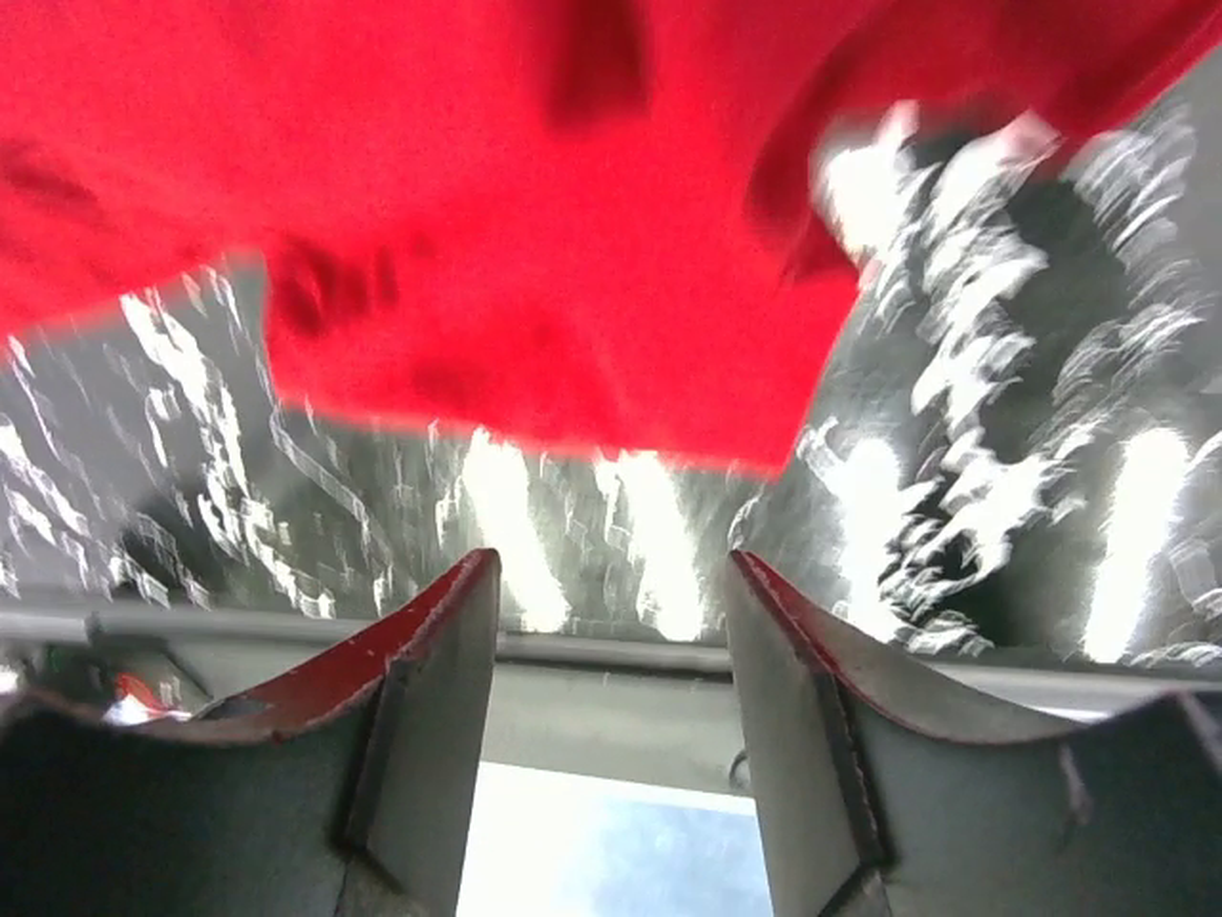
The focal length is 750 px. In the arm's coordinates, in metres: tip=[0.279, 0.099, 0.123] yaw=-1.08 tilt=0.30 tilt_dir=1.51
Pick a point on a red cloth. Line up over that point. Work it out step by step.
Red cloth: at (527, 211)
Spot straight below the gripper: (704, 301)
Offset right in the image ≈ -0.055 m
Offset up in the image ≈ 0.025 m
Image right, in the arm's axes = (cos(yaw), sin(yaw)) = (cos(-1.08), sin(-1.08)) = (0.471, -0.882)
Image up, in the arm's axes = (-sin(yaw), cos(yaw)) = (0.882, 0.471)
Move = offset right × image right + offset up × image up = -0.055 × (0.471, -0.882) + 0.025 × (0.882, 0.471) = (-0.004, 0.060) m
New position = tip + move = (0.279, 0.099) + (-0.004, 0.060) = (0.275, 0.159) m
Distance to move = √((-0.004)² + 0.060²) = 0.060 m
Lined up to begin with (within 0.02 m)? 0.060 ≥ 0.02, so no
